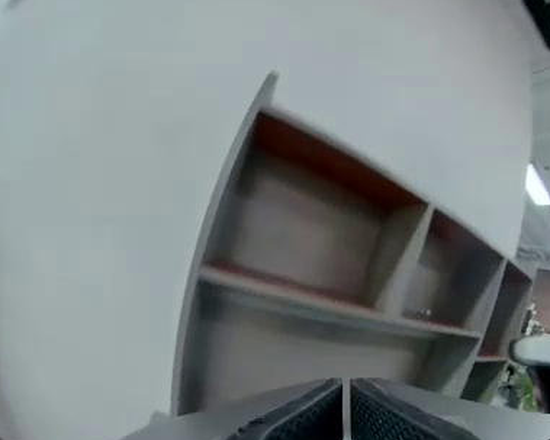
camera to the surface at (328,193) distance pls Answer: 433mm
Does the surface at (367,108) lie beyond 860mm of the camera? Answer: No
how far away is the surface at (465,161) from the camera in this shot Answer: 497mm
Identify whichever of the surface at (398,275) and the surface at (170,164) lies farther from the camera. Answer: The surface at (170,164)
